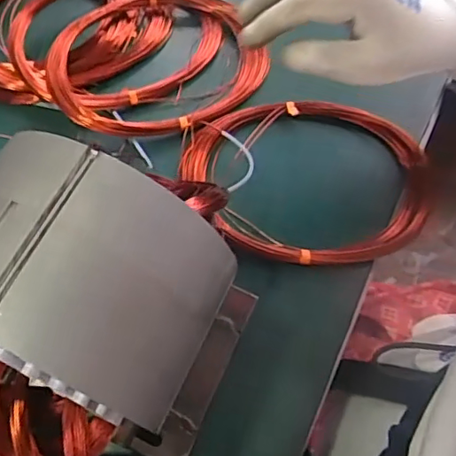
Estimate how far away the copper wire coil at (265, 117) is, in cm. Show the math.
Opposite edges: (178, 176), (429, 176)
Physical span: about 21.4 cm
Apparent span = 429 - 178 = 251 px
Focal length: about 550 px
Distance from the camera = focal length * physical span / apparent span = 550 * 21.4 / 251 = 46.9 cm
